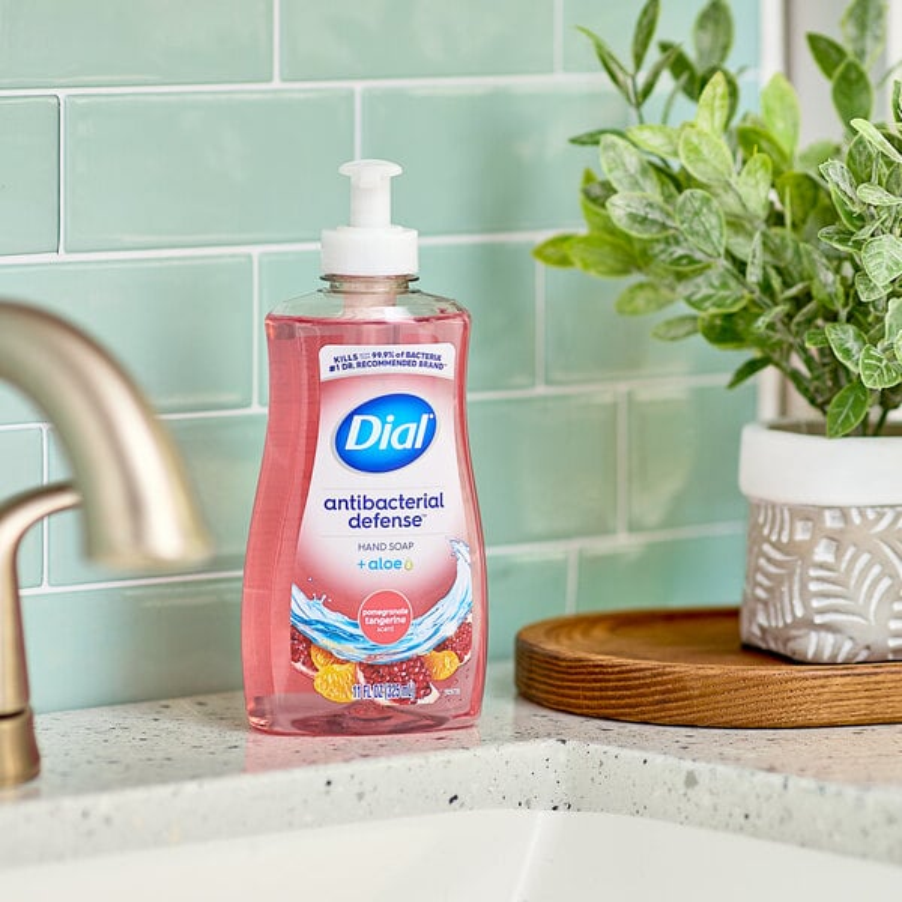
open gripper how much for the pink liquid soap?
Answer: 75 millimeters
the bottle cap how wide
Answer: 30 millimeters
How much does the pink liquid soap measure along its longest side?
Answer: 192 millimeters
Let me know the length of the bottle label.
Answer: 119 millimeters
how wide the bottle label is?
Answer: 55 millimeters
